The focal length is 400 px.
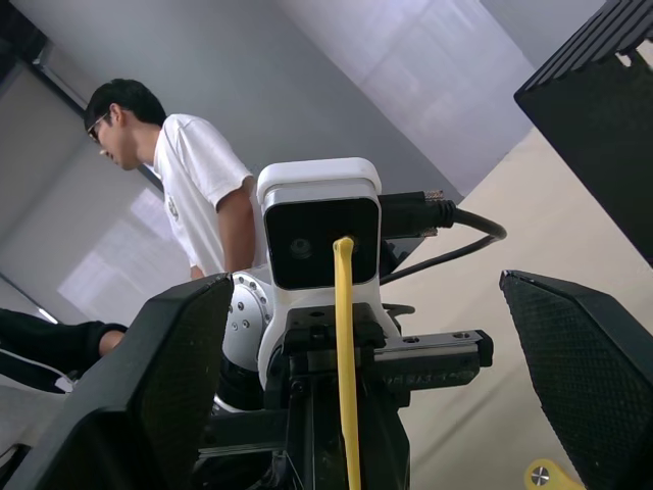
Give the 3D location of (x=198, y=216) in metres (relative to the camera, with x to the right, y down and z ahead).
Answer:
(-0.346, -0.082, 1.099)

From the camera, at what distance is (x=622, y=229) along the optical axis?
168 mm

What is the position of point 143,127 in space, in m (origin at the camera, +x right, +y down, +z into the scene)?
(-0.502, -0.331, 1.105)

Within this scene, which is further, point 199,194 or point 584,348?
point 199,194

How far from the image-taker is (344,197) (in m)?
0.138

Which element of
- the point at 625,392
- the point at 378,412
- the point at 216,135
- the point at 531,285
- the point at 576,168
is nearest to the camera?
the point at 625,392

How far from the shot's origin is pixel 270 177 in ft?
0.469

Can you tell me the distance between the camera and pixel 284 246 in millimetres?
148

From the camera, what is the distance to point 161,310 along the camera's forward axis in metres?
0.072

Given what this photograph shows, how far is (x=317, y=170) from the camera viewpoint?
0.143 m

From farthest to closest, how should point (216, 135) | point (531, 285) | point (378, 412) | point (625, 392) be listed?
point (216, 135) → point (378, 412) → point (531, 285) → point (625, 392)

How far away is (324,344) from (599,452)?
0.286 ft

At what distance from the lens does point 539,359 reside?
8.7cm

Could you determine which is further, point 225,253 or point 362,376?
point 225,253

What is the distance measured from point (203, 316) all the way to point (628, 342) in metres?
0.075

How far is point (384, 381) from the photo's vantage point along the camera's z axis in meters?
0.143

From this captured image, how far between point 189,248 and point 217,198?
8.08 inches

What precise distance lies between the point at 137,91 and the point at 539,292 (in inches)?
48.66

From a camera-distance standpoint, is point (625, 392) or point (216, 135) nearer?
point (625, 392)

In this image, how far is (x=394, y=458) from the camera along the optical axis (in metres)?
0.105

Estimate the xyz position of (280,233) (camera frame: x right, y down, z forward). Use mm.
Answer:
(-16, -5, 145)

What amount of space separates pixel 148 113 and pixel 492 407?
113.2 centimetres
